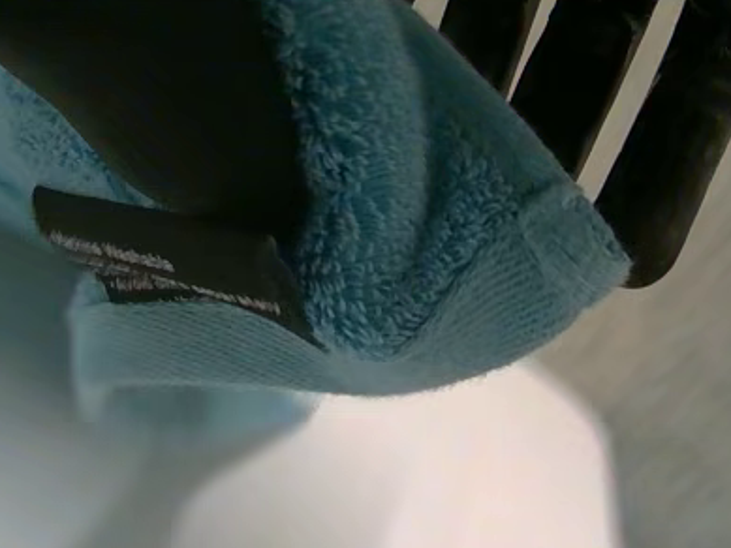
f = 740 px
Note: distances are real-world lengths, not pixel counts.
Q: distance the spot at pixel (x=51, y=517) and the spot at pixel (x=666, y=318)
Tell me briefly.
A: Around 54.2cm.
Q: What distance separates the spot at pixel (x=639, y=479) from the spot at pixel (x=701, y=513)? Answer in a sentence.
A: That's roughly 6.9cm.
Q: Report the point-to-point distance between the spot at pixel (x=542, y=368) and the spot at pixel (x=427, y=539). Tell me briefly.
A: 33.3cm or so.
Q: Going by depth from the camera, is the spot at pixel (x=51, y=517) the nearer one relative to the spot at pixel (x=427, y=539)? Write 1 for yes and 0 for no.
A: 1
